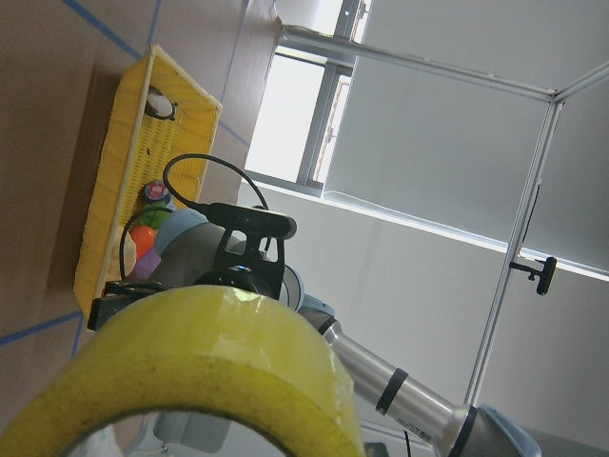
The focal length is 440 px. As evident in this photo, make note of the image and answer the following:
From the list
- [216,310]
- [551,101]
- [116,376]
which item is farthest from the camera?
[551,101]

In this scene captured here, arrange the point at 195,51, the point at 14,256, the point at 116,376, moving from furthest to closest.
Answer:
the point at 195,51 > the point at 14,256 > the point at 116,376

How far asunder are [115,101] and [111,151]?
7.2 cm

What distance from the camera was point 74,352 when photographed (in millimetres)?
705

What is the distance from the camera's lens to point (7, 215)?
48.5 centimetres

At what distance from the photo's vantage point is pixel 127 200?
0.737 m

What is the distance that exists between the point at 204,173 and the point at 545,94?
42.93 inches

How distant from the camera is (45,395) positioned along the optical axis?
0.367 ft

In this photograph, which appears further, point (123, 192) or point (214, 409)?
point (123, 192)

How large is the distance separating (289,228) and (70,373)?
0.305 m

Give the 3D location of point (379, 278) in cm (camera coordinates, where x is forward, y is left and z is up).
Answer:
(237.9, -40.2, -26.0)

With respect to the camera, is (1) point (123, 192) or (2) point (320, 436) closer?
(2) point (320, 436)

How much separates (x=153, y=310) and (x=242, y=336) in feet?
0.101

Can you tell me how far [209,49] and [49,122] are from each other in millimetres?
484

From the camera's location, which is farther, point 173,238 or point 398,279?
point 398,279

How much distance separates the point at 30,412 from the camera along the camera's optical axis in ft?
0.361

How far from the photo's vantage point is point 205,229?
20.89 inches

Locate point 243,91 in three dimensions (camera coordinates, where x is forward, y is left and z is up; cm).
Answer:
(122.0, 16.9, 38.2)

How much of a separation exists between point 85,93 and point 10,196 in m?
0.163

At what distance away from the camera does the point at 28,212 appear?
516 mm

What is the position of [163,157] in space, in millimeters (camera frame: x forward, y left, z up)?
(812, 260, 134)

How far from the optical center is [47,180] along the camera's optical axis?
53.4 cm

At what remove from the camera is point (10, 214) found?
0.490 meters
